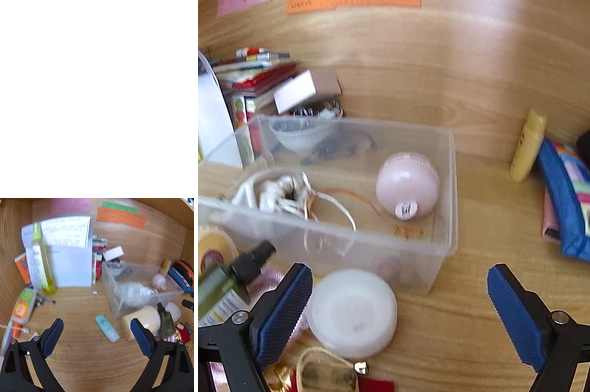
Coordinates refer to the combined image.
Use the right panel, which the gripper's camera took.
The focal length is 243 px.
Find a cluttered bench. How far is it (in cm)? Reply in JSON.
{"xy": [481, 295], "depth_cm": 19.3}
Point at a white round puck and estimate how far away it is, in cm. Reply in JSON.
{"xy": [351, 313], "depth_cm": 14.9}
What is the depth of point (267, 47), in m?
0.305
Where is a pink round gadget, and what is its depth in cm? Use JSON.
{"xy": [406, 186], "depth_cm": 21.6}
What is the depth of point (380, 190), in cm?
22.6
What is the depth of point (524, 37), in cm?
22.6
